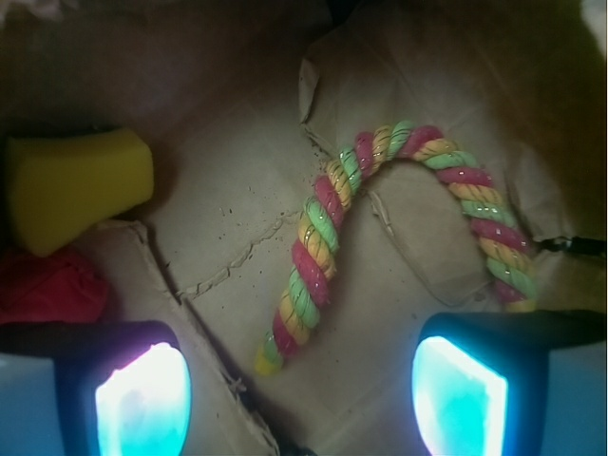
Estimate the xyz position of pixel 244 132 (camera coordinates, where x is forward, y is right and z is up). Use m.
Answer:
(0.160, -0.023, 0.051)

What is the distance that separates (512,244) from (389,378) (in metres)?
0.084

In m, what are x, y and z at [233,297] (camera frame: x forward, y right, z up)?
(0.153, -0.027, -0.032)

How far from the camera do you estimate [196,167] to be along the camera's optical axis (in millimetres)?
160

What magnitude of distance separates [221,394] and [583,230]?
0.583ft

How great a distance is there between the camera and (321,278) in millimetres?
122

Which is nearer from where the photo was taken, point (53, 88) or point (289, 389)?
point (53, 88)

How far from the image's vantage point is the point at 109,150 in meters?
0.124

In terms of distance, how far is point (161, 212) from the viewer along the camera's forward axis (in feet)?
0.517

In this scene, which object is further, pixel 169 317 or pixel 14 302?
pixel 169 317

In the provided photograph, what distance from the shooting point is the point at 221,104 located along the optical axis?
6.27 inches

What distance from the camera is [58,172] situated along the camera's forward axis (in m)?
0.109

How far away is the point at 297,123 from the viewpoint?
0.158m

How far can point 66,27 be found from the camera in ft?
0.291

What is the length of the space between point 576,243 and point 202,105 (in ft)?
0.614

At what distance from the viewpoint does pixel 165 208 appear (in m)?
0.158

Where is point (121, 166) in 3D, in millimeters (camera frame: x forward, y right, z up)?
(128, -70, 27)

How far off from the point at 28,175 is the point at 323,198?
0.358 feet

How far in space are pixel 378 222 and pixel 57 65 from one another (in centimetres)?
14.5

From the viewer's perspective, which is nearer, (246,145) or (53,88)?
(53,88)

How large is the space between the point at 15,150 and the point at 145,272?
7.4 cm
